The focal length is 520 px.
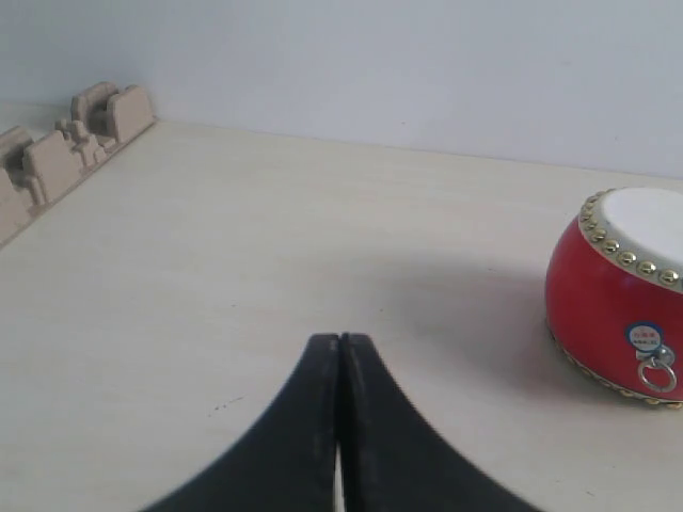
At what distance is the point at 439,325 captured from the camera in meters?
0.400

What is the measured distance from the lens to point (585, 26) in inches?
21.90

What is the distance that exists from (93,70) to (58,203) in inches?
9.16

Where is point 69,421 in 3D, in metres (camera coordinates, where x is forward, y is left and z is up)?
(0.314, 0.160, -0.112)

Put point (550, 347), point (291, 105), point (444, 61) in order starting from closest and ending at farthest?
point (550, 347) < point (444, 61) < point (291, 105)

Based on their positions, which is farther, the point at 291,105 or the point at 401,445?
the point at 291,105

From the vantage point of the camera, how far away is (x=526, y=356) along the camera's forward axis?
37.8cm

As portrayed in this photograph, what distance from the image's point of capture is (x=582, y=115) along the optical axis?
0.612 metres

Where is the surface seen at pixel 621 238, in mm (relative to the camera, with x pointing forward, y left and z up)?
(297, -158, -3)

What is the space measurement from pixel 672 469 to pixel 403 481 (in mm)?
328

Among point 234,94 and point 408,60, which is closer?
point 408,60

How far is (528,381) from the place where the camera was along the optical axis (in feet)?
1.179

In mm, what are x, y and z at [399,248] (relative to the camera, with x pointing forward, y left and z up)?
(486, -56, -15)

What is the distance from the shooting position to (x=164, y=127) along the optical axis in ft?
2.252

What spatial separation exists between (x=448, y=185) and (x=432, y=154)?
0.081 meters

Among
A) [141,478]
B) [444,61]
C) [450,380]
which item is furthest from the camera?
[444,61]

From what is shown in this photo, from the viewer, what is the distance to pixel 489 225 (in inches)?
20.79

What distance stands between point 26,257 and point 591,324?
42.9cm

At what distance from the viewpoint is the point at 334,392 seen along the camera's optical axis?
0.297 feet

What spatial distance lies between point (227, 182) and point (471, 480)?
20.85 inches

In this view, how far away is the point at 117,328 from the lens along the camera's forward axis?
380 millimetres

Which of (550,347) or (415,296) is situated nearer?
(550,347)

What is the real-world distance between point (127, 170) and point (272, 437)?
1.848 ft
